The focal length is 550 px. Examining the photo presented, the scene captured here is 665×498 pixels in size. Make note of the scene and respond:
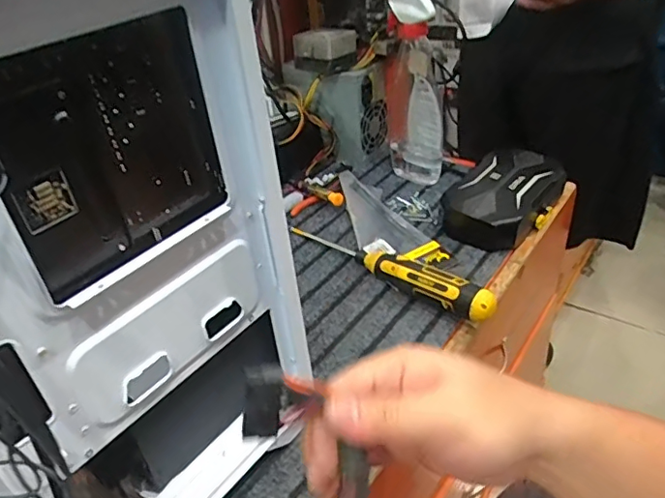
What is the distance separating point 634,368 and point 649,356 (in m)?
0.068

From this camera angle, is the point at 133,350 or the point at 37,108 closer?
the point at 37,108

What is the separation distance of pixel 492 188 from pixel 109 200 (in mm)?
517

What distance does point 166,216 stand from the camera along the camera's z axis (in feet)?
1.106

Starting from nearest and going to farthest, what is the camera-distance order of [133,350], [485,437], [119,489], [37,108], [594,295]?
[37,108]
[485,437]
[133,350]
[119,489]
[594,295]

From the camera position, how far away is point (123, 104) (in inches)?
11.55

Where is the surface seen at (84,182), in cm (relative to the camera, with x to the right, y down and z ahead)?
(-13.0, -3.5, 28.9)

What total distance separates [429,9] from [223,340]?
0.490m

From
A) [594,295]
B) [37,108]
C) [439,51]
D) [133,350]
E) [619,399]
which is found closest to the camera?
[37,108]

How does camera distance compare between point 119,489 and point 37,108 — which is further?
point 119,489

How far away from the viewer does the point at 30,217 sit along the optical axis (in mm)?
272

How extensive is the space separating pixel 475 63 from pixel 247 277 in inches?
29.21

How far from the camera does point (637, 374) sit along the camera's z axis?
1.542 meters

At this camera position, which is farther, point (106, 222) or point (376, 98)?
point (376, 98)

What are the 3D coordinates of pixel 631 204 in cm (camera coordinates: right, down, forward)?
(55.9, -8.3, 101.5)

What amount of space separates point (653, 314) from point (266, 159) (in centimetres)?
168.2

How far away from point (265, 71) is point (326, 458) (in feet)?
2.313

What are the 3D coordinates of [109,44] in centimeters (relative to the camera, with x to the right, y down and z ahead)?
(-11.3, -10.4, 27.8)

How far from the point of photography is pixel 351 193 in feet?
2.523

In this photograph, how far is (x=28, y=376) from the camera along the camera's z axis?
291 mm

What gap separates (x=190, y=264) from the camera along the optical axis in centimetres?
35.5

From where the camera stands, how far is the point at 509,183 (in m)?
0.701

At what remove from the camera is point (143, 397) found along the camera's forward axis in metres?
0.353
